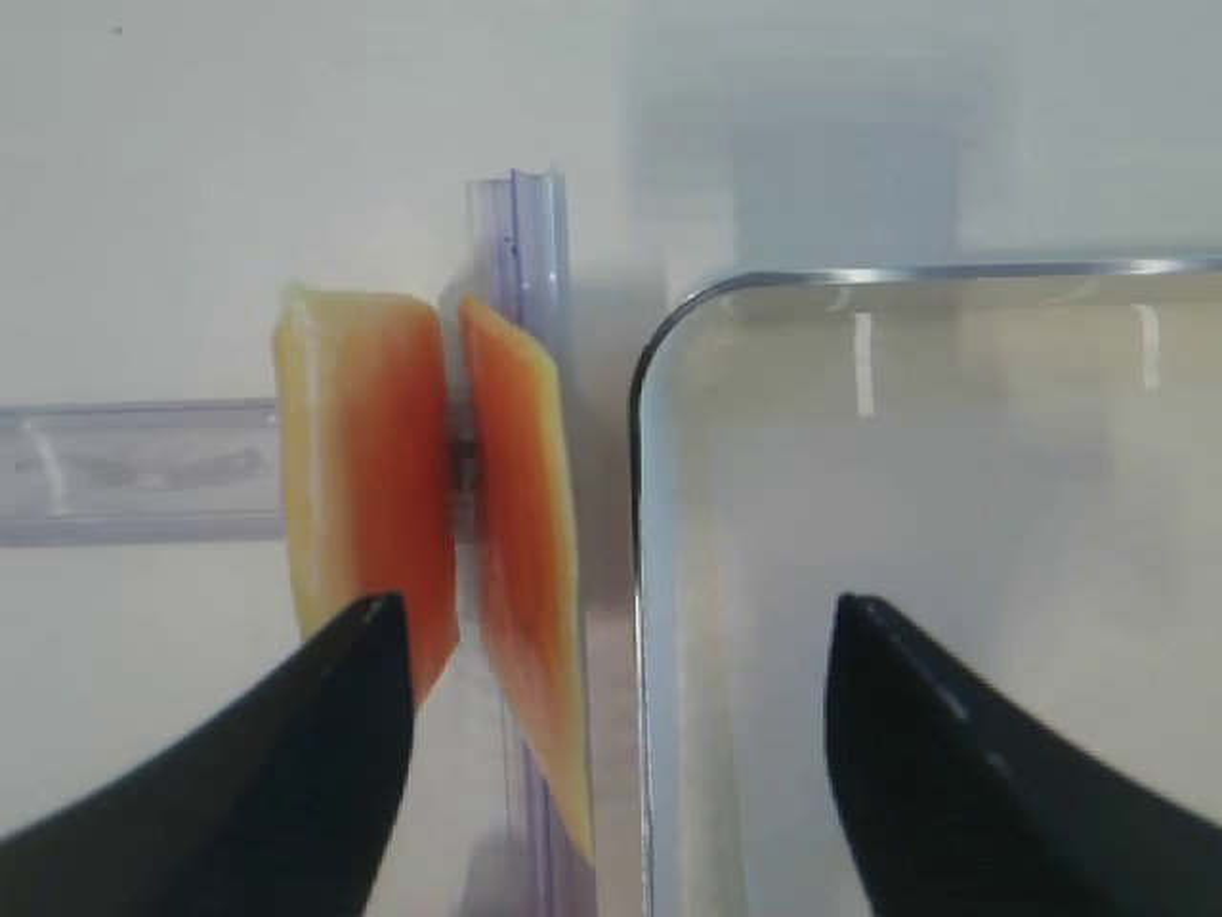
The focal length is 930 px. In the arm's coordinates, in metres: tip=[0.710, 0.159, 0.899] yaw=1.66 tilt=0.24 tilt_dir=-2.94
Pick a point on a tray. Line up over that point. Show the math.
Tray: at (982, 447)
Where the gripper would land: (625, 473)
Error right in the image ≈ 0.087 m
Error up in the image ≈ 0.005 m
Image right, in the arm's axes = (cos(yaw), sin(yaw)) = (cos(1.66), sin(1.66)) = (-0.089, 0.996)
Image up, in the arm's axes = (-sin(yaw), cos(yaw)) = (-0.996, -0.089)
Move = error right × image right + error up × image up = 0.087 × (-0.089, 0.996) + 0.005 × (-0.996, -0.089) = (-0.013, 0.086) m
New position = tip + move = (0.710, 0.159) + (-0.013, 0.086) = (0.697, 0.245) m
Distance to move = √((-0.013)² + 0.086²) = 0.087 m
Lined up before the move (within 0.02 m)? 0.087 ≥ 0.02, so no
